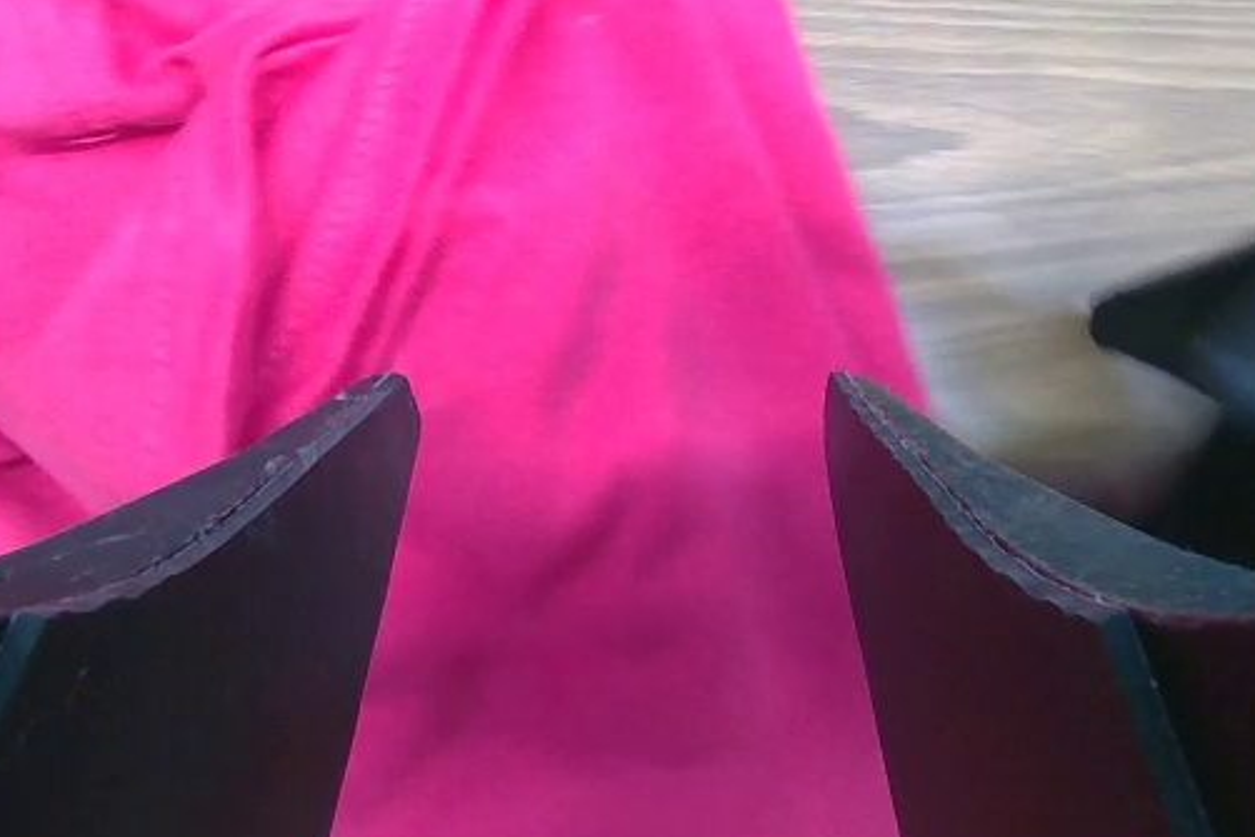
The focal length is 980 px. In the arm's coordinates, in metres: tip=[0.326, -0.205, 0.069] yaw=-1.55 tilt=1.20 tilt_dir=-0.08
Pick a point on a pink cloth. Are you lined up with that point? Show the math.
Pink cloth: pixel (318, 26)
Where the gripper would land, going straight down: (588, 422)
Offset right in the picture ≈ -0.052 m
Offset up in the picture ≈ 0.071 m
Picture right, in the arm's axes = (cos(yaw), sin(yaw)) = (cos(-1.55), sin(-1.55)) = (0.021, -1.000)
Picture up, in the arm's axes = (-sin(yaw), cos(yaw)) = (1.000, 0.021)
Move = offset right * picture right + offset up * picture up = -0.052 * (0.021, -1.000) + 0.071 * (1.000, 0.021) = (0.070, 0.053) m
New position = tip + move = (0.326, -0.205) + (0.070, 0.053) = (0.396, -0.152) m
Distance to move = sqrt(0.070^2 + 0.053^2) = 0.088 m
Lined up (within 0.02 m)? 0.088 >= 0.02, so no
